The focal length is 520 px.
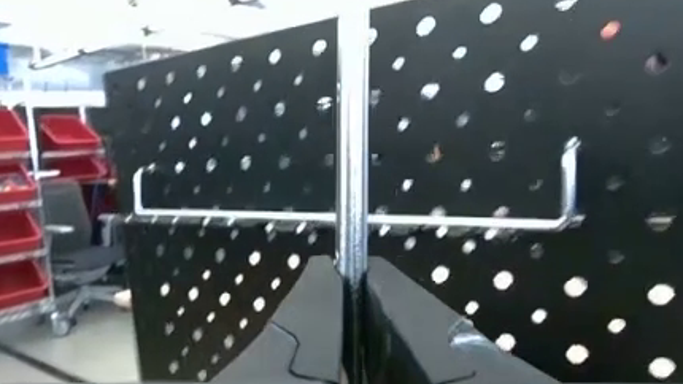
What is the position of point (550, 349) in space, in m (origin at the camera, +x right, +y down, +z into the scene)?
(0.079, 0.060, 0.202)

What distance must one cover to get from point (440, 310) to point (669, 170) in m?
0.134

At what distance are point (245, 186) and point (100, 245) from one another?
12.504 ft

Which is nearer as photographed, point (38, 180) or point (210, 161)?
point (210, 161)

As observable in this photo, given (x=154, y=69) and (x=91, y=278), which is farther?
(x=91, y=278)

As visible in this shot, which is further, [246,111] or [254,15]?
[254,15]

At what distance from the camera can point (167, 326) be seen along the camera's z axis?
320 mm

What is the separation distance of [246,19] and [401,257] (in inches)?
155.01

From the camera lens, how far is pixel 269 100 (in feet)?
0.838

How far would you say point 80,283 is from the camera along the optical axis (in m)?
3.545

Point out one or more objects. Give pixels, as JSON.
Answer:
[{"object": "silver wrench", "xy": [348, 107]}]

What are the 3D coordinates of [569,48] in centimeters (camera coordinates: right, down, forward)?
(8.0, -5.1, 18.7)

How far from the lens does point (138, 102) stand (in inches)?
11.94

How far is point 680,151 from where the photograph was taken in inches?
6.82

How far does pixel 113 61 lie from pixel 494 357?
178.17 inches

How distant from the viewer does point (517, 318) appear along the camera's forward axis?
20.8 cm

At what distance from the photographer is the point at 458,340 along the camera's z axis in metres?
0.071

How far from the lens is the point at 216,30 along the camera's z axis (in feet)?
13.053
